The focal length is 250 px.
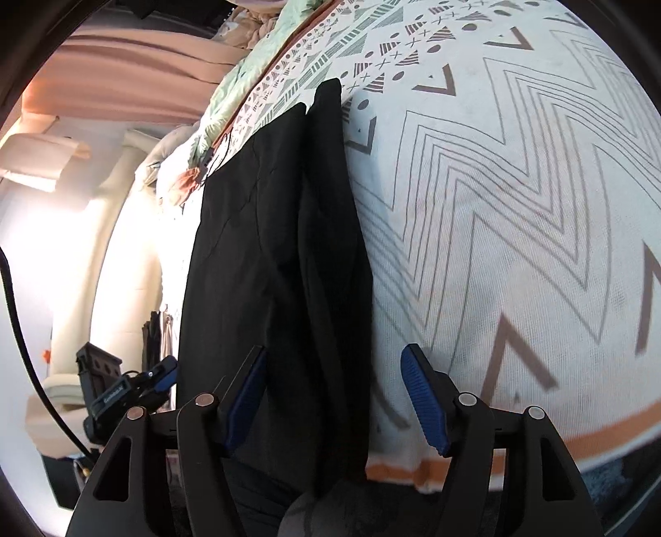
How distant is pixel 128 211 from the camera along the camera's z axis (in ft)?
3.554

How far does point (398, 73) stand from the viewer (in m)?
0.172

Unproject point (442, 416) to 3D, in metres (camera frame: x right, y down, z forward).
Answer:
(0.035, 0.042, 0.069)

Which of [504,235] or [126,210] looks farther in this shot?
[126,210]

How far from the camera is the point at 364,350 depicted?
13.7 centimetres

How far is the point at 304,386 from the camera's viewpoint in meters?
0.131

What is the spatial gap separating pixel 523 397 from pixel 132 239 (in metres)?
1.560

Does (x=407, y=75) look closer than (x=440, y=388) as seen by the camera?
No

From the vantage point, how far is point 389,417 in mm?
120

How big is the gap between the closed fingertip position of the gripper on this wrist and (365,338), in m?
0.020

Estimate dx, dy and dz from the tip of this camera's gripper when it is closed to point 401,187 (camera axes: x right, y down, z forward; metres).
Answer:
(0.041, -0.097, 0.018)

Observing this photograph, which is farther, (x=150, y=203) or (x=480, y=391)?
(x=150, y=203)

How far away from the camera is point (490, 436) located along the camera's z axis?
55 mm

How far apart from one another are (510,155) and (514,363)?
10.3 centimetres

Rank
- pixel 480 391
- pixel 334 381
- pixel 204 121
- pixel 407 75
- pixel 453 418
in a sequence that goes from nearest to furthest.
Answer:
pixel 453 418
pixel 480 391
pixel 334 381
pixel 407 75
pixel 204 121

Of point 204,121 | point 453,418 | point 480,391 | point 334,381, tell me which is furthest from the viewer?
point 204,121

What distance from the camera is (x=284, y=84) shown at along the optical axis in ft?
1.444

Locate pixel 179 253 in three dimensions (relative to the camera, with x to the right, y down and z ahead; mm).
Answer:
(-600, -121, 850)

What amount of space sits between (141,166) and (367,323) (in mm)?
1665

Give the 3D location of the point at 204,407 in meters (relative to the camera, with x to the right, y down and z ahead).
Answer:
(-0.042, 0.040, 0.069)

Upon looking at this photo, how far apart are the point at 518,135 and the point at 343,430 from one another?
18.5 centimetres

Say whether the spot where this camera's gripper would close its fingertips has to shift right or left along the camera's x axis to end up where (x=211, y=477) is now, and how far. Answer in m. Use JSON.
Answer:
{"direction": "left", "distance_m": 0.031}

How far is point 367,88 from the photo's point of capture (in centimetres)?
19.8

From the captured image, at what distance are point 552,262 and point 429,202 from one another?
0.247 ft

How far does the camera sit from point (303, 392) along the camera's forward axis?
130mm

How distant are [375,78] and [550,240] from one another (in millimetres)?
226

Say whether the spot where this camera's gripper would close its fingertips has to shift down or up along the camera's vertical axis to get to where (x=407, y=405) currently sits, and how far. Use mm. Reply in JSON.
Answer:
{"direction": "down", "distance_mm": 24}
